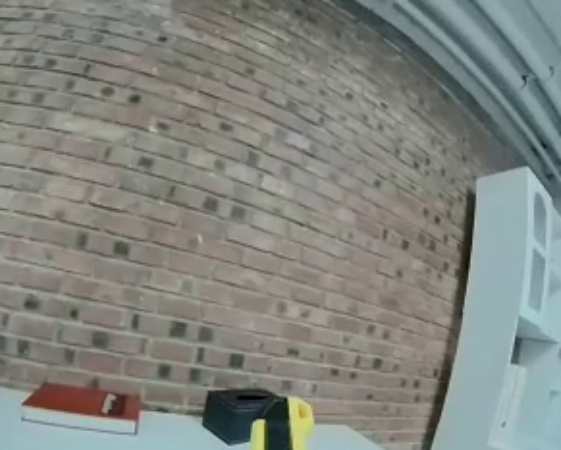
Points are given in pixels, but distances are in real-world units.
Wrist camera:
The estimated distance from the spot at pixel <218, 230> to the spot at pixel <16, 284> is 530mm.
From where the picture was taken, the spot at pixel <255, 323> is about 768mm away.
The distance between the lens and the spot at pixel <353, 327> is 902mm.
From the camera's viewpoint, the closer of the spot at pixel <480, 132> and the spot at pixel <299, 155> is the spot at pixel <299, 155>.
